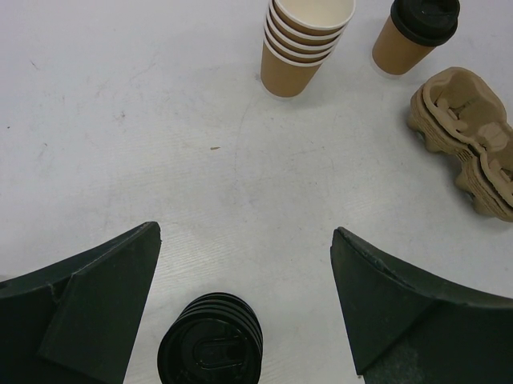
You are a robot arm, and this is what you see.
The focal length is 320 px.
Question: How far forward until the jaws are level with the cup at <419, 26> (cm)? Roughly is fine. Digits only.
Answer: 33

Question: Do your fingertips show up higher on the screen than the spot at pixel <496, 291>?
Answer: yes

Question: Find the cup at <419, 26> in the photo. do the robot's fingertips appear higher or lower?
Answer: lower

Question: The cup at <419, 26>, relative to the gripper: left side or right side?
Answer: right

